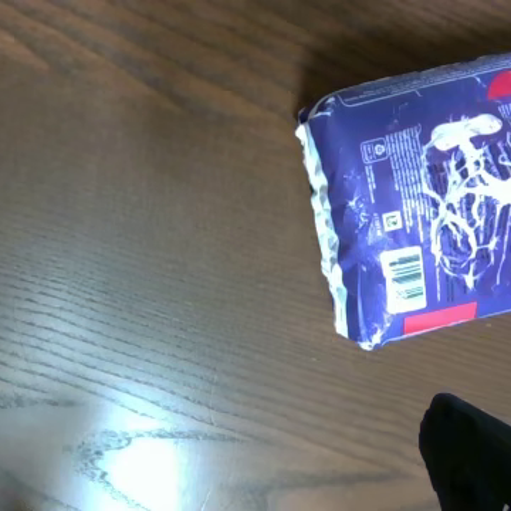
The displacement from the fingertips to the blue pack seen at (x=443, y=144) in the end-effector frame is 11.2 cm right, 2.6 cm up and 14.1 cm forward.
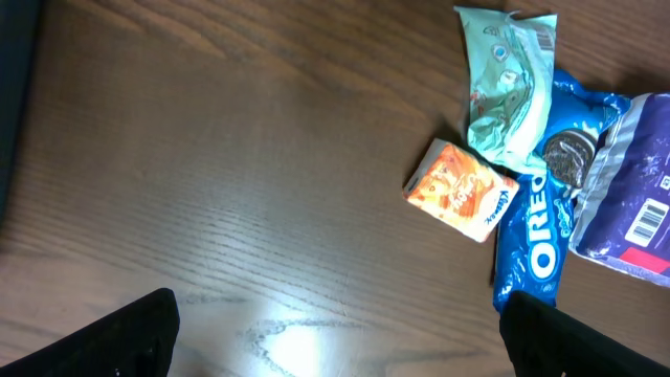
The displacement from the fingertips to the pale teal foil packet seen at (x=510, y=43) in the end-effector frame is 11.5 cm right, 6.0 cm up and 17.3 cm forward.
